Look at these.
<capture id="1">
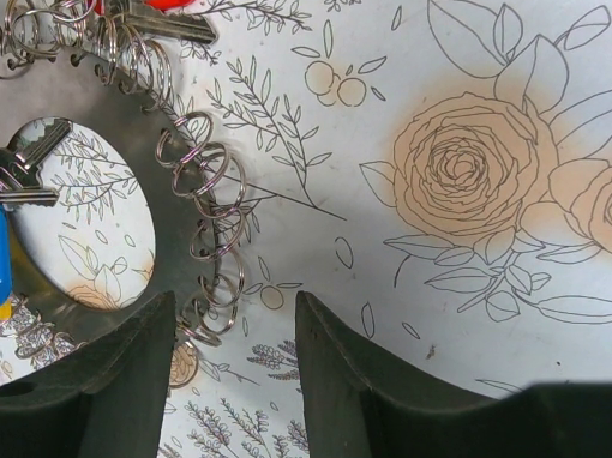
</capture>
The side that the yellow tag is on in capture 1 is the left.
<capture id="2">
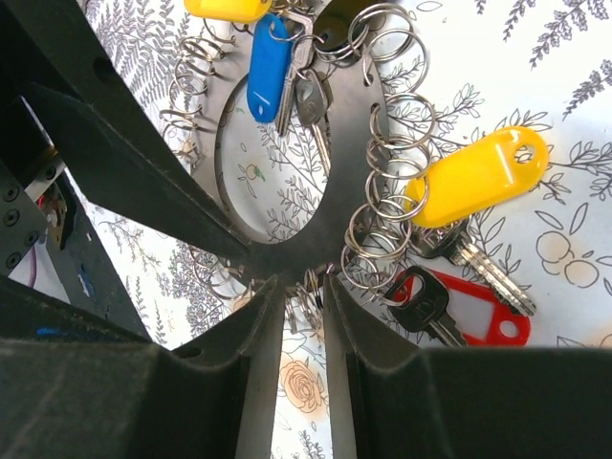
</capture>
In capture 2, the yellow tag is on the right.
